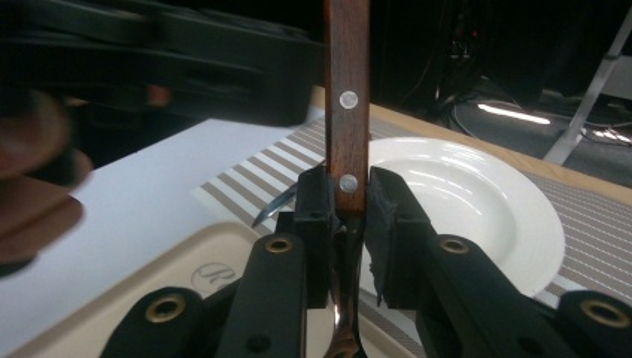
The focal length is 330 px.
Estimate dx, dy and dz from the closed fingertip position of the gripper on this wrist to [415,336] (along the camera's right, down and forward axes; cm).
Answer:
(6.2, 10.6, 11.7)

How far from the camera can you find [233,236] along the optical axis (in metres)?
0.31

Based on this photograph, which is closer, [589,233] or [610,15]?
[589,233]

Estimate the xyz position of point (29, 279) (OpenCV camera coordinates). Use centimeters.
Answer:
(-25.9, 9.2, 29.2)

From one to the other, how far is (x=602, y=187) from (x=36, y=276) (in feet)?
1.93

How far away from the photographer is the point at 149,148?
0.46m

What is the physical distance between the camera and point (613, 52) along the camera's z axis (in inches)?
46.48

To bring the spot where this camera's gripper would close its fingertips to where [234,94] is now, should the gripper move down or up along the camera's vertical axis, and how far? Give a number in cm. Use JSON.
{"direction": "up", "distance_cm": 2.8}

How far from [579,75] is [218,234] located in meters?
1.88

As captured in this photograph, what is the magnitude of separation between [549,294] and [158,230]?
0.35 m

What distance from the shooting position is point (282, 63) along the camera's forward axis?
0.08 metres

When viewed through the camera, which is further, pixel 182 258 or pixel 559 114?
pixel 559 114

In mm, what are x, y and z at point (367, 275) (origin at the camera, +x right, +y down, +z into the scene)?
(38, 71, 237)

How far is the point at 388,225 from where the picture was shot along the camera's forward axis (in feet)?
0.24

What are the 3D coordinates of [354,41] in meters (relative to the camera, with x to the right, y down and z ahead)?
(0.011, -0.038, 0.089)

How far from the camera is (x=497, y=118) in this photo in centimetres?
166.8

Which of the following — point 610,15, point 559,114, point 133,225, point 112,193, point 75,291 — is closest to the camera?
point 75,291

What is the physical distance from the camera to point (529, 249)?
0.25 meters

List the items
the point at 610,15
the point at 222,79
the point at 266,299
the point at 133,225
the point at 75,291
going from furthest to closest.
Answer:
1. the point at 610,15
2. the point at 133,225
3. the point at 75,291
4. the point at 222,79
5. the point at 266,299

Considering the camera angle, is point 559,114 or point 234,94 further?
point 559,114

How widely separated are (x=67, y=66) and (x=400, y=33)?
1486 mm

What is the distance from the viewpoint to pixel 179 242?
29.6cm

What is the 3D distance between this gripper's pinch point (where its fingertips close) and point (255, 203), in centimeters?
25.0

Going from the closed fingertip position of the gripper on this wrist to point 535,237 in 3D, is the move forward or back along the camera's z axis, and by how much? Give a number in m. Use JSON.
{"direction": "forward", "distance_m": 0.142}

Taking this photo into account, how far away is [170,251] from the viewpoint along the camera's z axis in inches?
11.41

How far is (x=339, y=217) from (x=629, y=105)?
215.0cm

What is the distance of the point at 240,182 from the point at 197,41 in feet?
1.03
